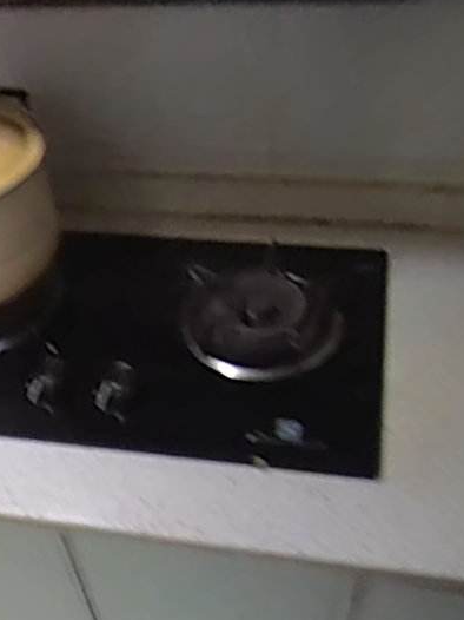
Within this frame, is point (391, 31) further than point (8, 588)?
No

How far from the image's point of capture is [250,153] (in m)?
1.16

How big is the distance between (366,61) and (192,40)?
0.25 m

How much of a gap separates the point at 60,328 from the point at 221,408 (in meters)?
0.24

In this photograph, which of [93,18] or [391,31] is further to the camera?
[93,18]

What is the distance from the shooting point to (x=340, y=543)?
0.78 metres

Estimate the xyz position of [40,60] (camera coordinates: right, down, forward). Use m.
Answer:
(-0.309, -0.396, 1.241)

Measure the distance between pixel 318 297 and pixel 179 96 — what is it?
398mm

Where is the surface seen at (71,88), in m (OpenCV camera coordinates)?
(-0.265, -0.357, 1.262)

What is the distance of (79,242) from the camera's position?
99.8cm

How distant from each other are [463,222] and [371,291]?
0.14 metres

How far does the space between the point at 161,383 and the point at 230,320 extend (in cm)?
12.2

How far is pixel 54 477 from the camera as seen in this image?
84.3cm

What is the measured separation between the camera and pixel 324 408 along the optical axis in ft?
2.89

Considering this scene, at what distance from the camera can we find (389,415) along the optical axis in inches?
34.99

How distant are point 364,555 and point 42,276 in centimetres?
52.7

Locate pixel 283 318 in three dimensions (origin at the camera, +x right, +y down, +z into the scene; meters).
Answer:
(0.065, 0.013, 0.975)

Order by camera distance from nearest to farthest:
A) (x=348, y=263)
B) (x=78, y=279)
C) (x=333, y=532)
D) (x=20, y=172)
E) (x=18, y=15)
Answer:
(x=333, y=532)
(x=20, y=172)
(x=78, y=279)
(x=348, y=263)
(x=18, y=15)

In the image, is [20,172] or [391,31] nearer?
[20,172]

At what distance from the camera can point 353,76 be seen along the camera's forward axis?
45.63 inches

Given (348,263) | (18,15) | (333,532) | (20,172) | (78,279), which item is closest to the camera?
(333,532)

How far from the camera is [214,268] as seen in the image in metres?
1.01

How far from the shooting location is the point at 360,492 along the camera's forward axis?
828 millimetres
